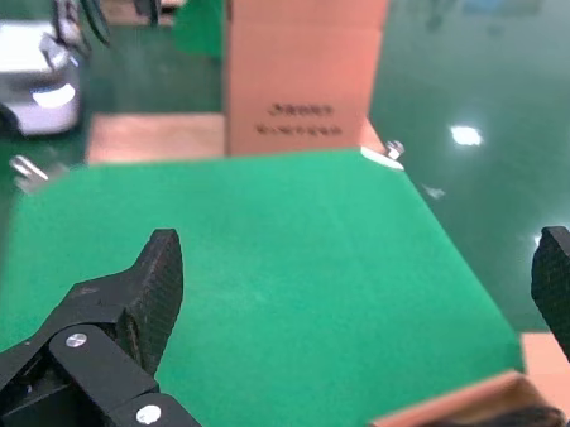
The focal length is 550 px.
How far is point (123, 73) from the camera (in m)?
2.294
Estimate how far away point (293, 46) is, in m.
1.384
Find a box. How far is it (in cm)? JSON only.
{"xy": [309, 6], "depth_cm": 132.6}
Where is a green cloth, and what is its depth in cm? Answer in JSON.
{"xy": [343, 322], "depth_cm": 65.4}
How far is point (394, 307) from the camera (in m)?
0.683
